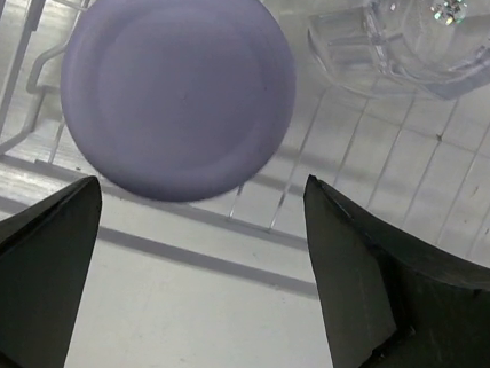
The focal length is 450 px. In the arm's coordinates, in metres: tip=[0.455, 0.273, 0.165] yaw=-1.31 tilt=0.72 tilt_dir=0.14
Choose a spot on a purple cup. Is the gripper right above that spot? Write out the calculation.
Purple cup: at (175, 101)
Where the gripper would land: (200, 189)
Error right in the image ≈ -0.008 m
Error up in the image ≈ 0.032 m
Image right, in the arm's axes = (cos(yaw), sin(yaw)) = (cos(-1.31), sin(-1.31)) = (0.258, -0.966)
Image up, in the arm's axes = (-sin(yaw), cos(yaw)) = (0.966, 0.258)
Move = error right · image right + error up · image up = -0.008 · (0.258, -0.966) + 0.032 · (0.966, 0.258) = (0.029, 0.016) m
New position = tip + move = (0.455, 0.273) + (0.029, 0.016) = (0.484, 0.289) m
Length of the move = √(0.029² + 0.016²) = 0.033 m
Lined up (within 0.02 m)? 0.033 ≥ 0.02, so no
